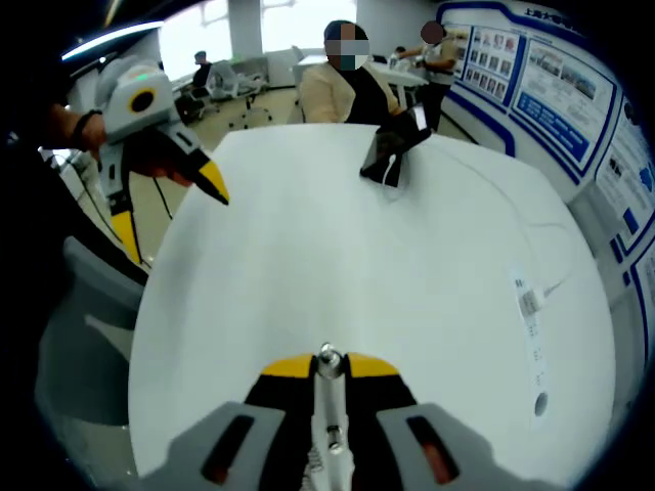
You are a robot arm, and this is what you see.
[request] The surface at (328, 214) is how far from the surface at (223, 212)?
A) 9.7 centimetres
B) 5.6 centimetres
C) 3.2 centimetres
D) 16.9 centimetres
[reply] D
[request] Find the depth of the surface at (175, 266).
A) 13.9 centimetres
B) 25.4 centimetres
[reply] B
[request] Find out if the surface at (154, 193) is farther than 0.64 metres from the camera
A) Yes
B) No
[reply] A
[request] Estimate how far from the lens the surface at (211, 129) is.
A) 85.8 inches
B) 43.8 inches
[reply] A
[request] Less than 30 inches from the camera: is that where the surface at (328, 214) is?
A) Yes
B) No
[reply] A
